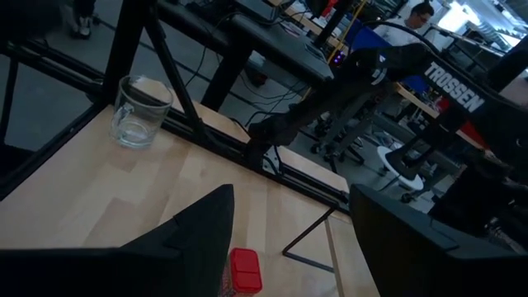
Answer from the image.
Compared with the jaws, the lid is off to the left.
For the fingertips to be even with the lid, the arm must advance 20.1 cm.
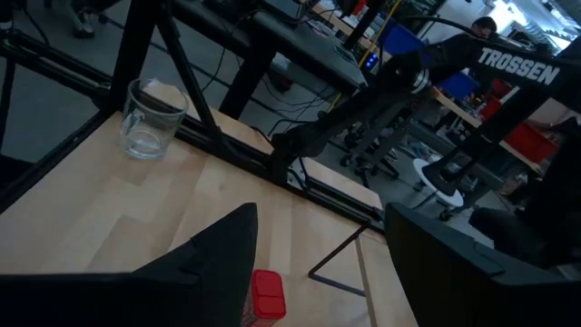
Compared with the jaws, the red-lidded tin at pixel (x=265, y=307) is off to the left.
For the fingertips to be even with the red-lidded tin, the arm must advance 19.6 cm.
